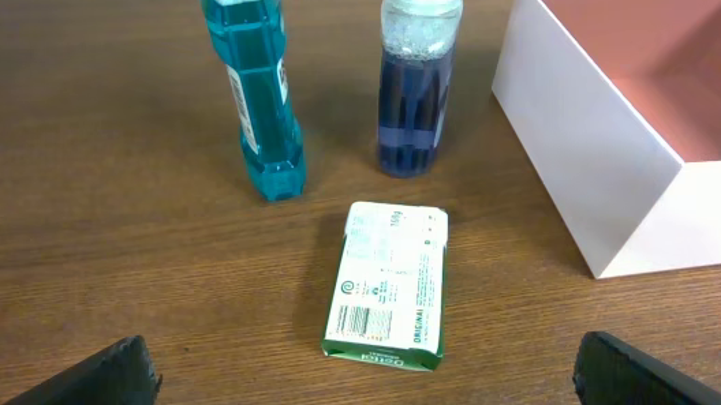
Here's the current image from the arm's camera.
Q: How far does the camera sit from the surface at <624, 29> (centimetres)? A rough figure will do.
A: roughly 34 centimetres
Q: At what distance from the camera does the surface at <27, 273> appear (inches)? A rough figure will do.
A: roughly 10 inches
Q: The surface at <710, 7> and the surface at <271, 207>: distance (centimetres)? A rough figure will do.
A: roughly 37 centimetres
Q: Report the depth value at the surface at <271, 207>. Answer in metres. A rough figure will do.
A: roughly 0.29 metres
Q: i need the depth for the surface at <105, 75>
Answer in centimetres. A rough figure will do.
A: roughly 40 centimetres
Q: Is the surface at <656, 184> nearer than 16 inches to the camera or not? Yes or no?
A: yes
